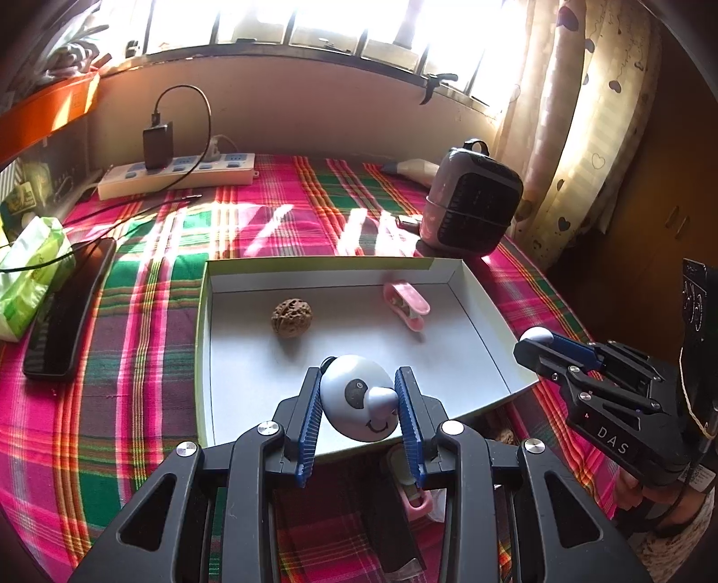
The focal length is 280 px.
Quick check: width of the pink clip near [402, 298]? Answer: about 2.6 cm
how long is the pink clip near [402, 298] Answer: about 4.6 cm
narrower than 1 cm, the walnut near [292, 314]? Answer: no
